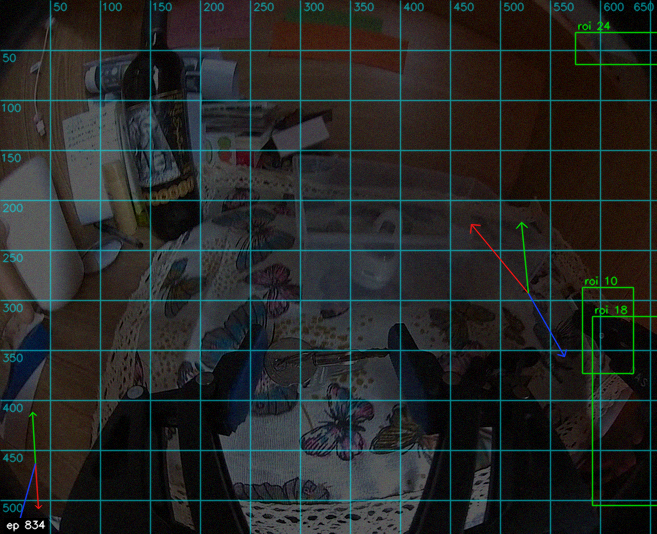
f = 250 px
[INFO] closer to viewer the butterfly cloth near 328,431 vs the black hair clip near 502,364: the butterfly cloth
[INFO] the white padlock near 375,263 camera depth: 17.2 cm
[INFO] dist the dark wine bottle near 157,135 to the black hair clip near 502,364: 36.3 cm
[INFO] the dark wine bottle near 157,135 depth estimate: 17.1 cm
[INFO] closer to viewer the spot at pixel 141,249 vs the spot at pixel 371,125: the spot at pixel 141,249
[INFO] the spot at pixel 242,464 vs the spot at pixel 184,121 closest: the spot at pixel 242,464
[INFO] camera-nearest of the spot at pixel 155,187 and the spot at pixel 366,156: the spot at pixel 155,187
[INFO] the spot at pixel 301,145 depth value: 30.5 cm
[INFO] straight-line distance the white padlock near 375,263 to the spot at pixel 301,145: 21.7 cm
